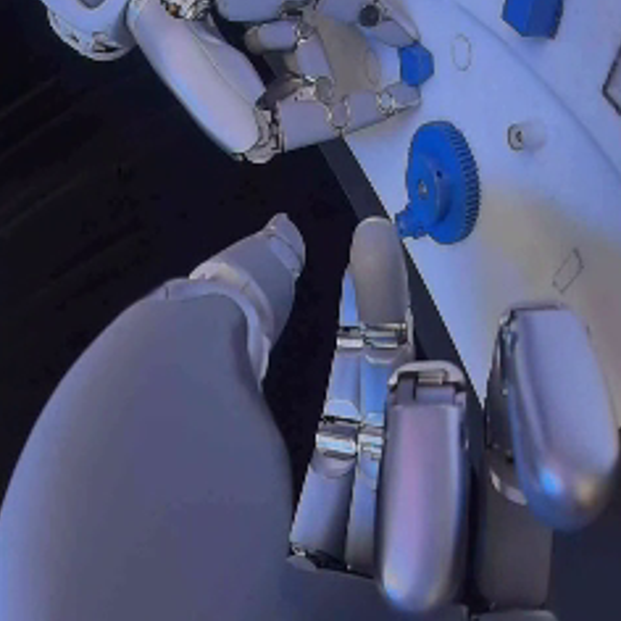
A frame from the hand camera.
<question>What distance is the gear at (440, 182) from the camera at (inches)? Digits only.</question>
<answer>7.7</answer>
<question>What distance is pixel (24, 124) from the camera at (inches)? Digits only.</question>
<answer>37.7</answer>
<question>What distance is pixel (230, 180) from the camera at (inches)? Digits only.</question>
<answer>32.7</answer>
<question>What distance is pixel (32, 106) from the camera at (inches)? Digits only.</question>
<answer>37.8</answer>
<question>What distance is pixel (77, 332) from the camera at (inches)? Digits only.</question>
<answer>26.7</answer>
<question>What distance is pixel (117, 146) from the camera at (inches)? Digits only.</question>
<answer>36.3</answer>
